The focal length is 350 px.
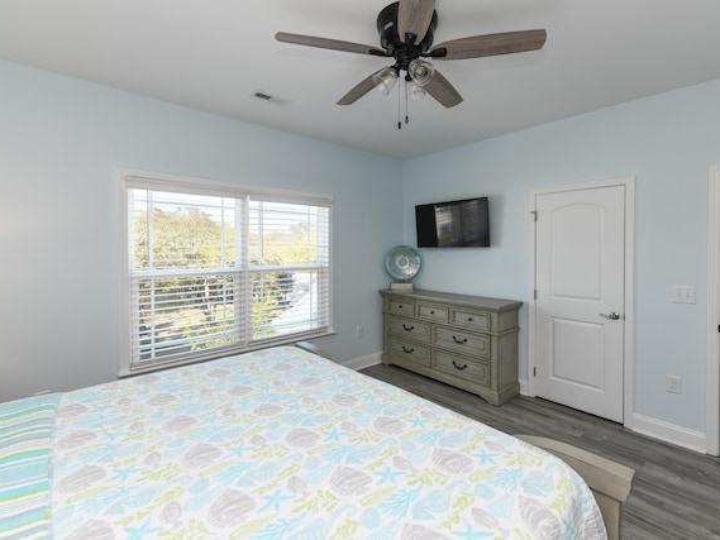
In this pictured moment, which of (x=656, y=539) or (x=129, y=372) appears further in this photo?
(x=129, y=372)

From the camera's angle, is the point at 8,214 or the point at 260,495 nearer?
the point at 260,495

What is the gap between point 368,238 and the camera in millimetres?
4124

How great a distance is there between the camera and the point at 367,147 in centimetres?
387

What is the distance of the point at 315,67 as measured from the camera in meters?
2.21

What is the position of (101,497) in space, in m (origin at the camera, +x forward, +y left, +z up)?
(1.01, 0.73, -0.64)

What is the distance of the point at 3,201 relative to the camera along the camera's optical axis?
223 cm

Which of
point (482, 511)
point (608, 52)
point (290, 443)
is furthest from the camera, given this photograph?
point (608, 52)

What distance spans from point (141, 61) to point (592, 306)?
147 inches

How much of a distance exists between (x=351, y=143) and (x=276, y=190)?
1.00 metres

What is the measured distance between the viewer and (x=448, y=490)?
1.01 metres

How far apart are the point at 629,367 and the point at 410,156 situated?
3037 mm

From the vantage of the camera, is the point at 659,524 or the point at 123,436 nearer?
the point at 123,436

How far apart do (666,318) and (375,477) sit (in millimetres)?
2684

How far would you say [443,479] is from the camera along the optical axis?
106 centimetres

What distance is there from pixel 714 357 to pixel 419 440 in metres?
2.45

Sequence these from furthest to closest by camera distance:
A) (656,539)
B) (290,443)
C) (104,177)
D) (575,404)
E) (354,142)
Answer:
(354,142)
(575,404)
(104,177)
(656,539)
(290,443)

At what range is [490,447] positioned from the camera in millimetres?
1215

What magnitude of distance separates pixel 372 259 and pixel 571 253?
6.77 ft

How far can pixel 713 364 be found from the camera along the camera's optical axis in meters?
2.33

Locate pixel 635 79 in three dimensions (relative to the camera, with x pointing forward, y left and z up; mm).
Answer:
(2271, -1846, 1277)

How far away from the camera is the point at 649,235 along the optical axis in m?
2.58

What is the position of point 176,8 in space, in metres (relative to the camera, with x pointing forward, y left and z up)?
(1.71, 0.88, 1.26)
